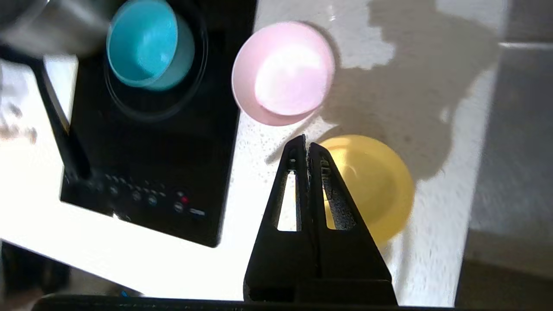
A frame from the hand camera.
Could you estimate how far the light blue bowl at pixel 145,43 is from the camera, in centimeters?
About 41.6 centimeters.
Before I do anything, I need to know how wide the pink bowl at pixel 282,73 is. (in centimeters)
About 12.2 centimeters.
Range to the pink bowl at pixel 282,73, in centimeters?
About 36.1 centimeters.
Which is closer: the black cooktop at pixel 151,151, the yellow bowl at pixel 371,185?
The yellow bowl.
